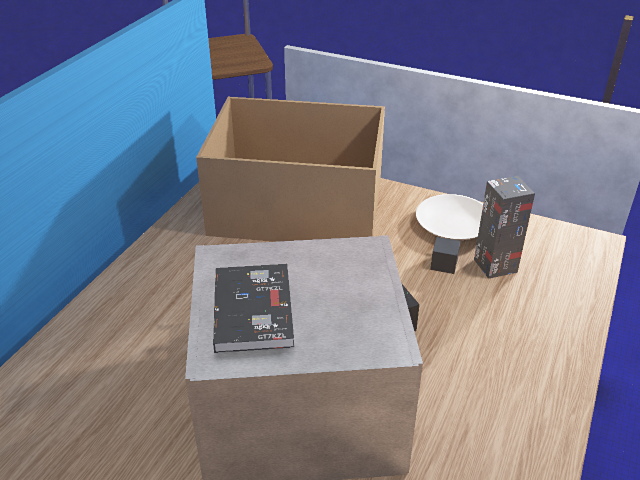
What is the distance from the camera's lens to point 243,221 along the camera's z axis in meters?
1.686

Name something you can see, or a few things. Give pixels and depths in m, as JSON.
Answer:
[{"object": "book", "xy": [252, 308], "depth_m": 1.109}, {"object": "block", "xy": [445, 255], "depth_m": 1.591}]

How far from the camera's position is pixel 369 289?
46.17 inches

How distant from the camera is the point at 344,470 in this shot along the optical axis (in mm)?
1182

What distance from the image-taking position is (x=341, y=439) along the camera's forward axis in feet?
3.711

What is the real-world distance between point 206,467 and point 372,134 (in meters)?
0.985

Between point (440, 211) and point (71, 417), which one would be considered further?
point (440, 211)

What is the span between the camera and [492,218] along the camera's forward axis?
1531mm

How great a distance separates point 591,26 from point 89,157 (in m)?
4.200

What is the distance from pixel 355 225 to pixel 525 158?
0.704 meters

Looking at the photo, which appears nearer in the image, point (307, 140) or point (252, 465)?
point (252, 465)

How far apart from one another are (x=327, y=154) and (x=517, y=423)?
0.880 m

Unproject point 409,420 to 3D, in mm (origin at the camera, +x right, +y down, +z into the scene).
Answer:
(139, 281, 1117)

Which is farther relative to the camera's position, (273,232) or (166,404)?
(273,232)

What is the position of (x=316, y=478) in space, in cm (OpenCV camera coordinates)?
(-0.6, 39.5, 118.9)

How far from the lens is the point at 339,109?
1800 mm

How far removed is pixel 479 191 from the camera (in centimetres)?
221.1

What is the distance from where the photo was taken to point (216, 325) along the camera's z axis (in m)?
1.079
